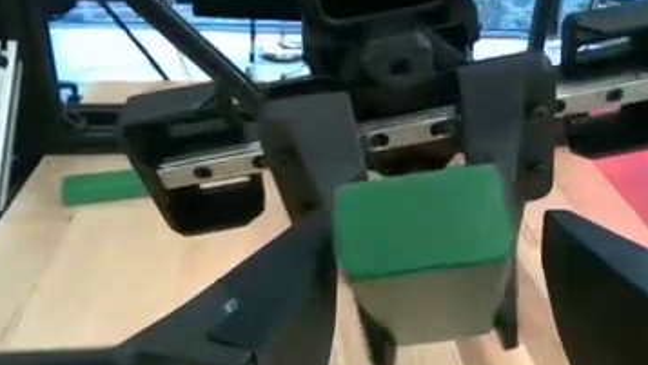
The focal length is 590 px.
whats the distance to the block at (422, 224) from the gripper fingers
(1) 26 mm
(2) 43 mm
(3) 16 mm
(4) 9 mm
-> 1
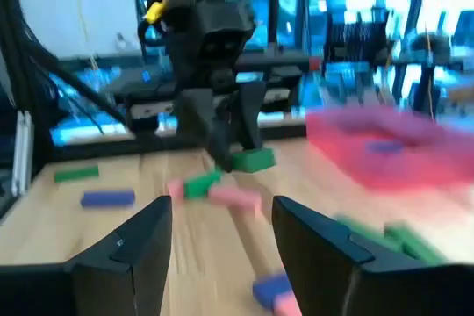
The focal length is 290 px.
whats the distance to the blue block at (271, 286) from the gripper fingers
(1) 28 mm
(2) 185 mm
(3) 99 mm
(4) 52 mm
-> 2
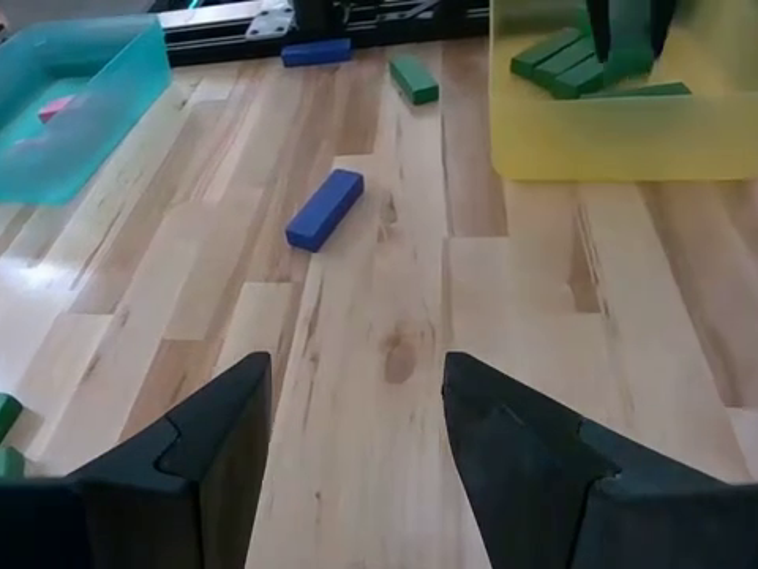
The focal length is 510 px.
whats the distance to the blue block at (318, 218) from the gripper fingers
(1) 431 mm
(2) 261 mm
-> 2
